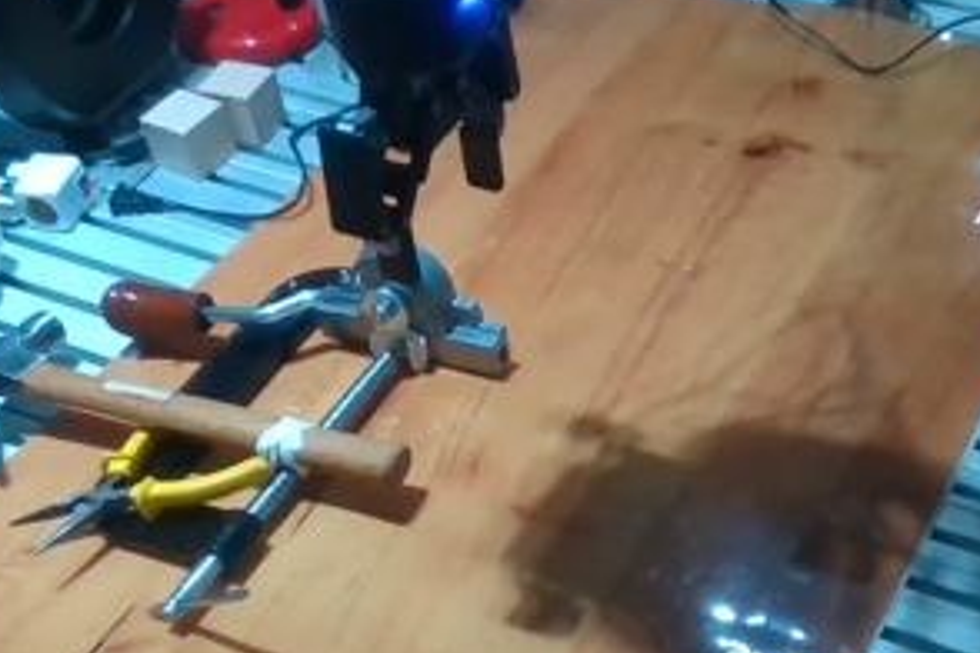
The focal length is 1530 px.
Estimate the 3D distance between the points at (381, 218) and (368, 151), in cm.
3.8
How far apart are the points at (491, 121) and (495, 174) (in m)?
0.037
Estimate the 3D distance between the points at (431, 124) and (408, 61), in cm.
4.1
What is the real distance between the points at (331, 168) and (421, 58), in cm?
6.8
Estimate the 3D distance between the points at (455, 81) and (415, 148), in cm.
4.2
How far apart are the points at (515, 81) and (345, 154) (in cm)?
14.0
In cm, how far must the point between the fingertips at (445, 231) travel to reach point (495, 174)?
4.6
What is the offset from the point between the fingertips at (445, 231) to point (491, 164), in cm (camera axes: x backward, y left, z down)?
-1.0, -2.4, -3.9
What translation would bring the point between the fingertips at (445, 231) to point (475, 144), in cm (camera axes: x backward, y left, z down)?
-0.6, -1.6, -4.9
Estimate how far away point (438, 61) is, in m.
0.724
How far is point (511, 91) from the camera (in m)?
0.831
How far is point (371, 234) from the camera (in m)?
0.753
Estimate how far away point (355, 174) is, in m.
0.734
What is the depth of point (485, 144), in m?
0.840
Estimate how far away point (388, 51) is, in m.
0.716
